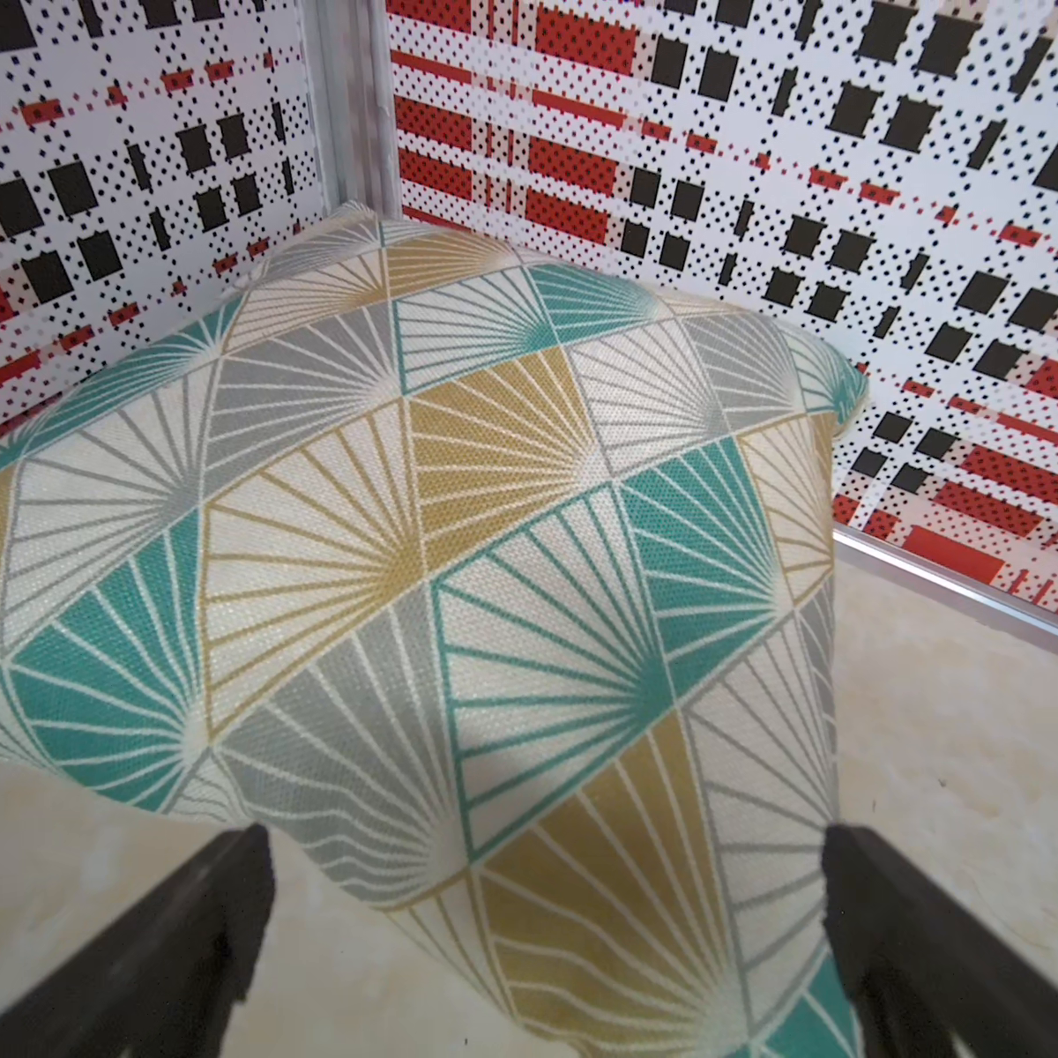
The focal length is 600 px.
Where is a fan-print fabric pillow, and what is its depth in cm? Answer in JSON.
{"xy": [387, 578], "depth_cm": 18.0}
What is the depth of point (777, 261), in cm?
40.3
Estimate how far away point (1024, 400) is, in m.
0.389
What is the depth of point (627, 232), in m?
0.436
